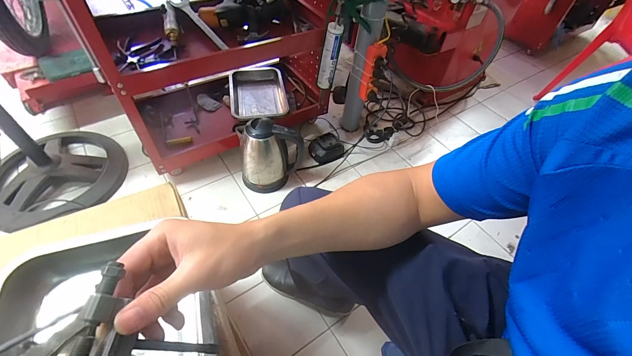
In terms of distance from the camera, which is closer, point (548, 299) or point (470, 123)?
point (548, 299)

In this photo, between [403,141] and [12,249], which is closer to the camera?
[12,249]

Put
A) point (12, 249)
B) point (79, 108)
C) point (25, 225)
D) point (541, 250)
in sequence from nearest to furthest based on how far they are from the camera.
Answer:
point (541, 250)
point (12, 249)
point (25, 225)
point (79, 108)

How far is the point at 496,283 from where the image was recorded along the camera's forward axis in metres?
0.41

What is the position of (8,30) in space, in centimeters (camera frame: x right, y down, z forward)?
(-87.1, -41.7, 84.0)

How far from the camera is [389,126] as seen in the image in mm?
1205

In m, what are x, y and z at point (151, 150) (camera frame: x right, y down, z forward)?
(-0.486, -0.082, 0.877)

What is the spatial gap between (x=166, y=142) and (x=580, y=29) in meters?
2.05

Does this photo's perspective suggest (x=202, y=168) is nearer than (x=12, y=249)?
No

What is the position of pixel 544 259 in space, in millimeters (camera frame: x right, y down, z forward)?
(210, 75, 273)

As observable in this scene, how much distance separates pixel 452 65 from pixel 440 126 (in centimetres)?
24.3

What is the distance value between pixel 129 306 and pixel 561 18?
6.311 feet

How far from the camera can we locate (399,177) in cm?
39.0

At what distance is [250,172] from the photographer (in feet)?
3.06

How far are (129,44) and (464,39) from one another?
1.12m

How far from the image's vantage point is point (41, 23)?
1.04 metres

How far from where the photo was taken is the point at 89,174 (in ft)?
3.08

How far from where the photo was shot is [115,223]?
1.333ft

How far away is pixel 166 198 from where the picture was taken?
435mm

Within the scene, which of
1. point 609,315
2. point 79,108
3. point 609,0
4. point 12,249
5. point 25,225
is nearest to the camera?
point 609,315

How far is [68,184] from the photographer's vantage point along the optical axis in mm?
929

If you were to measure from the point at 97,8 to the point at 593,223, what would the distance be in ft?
5.86

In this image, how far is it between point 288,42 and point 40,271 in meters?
0.76
